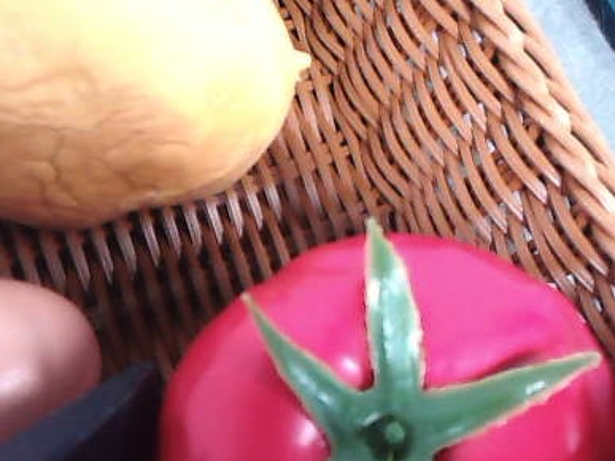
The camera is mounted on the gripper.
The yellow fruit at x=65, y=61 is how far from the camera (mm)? About 135 millimeters.
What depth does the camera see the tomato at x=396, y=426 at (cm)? About 10.5 centimeters.
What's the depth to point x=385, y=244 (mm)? About 115 millimeters.
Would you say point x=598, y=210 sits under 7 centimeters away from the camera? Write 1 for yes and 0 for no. 0
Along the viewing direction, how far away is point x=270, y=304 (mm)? About 117 millimeters.
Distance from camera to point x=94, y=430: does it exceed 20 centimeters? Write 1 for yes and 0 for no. 0
